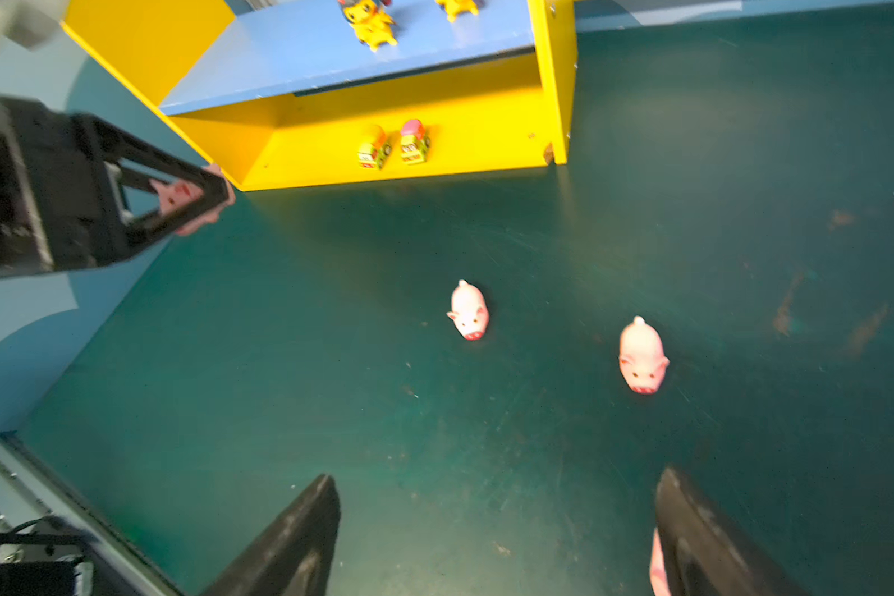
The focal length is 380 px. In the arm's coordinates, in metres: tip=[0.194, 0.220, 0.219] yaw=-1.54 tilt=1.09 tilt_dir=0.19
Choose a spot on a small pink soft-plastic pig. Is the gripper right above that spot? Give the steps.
Small pink soft-plastic pig: pixel (643, 363)
Where the gripper would land: (575, 539)
Offset right in the image ≈ 0.067 m
Offset up in the image ≈ 0.103 m
Image right, in the arm's axes = (cos(yaw), sin(yaw)) = (cos(-1.54), sin(-1.54)) = (0.031, -1.000)
Image up, in the arm's axes = (-sin(yaw), cos(yaw)) = (1.000, 0.031)
Move = offset right × image right + offset up × image up = 0.067 × (0.031, -1.000) + 0.103 × (1.000, 0.031) = (0.105, -0.064) m
New position = tip + move = (0.194, 0.220) + (0.105, -0.064) = (0.299, 0.156) m
Length of the move = √(0.105² + (-0.064)²) = 0.123 m
Lined up (within 0.02 m)? 0.123 ≥ 0.02, so no
